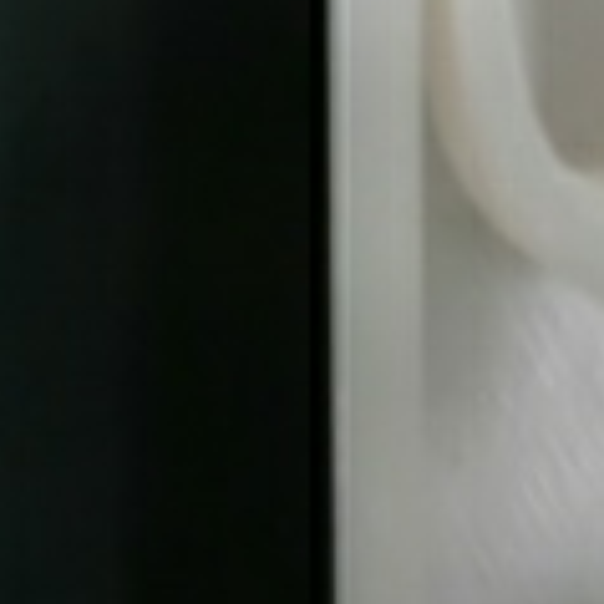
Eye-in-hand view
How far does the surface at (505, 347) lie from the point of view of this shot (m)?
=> 0.094 m.
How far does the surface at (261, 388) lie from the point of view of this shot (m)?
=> 0.095 m.
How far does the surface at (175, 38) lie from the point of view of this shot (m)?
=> 0.092 m.
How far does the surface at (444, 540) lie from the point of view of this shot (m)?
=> 0.095 m.
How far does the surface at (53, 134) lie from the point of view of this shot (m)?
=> 0.093 m.
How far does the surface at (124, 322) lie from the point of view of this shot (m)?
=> 0.094 m.
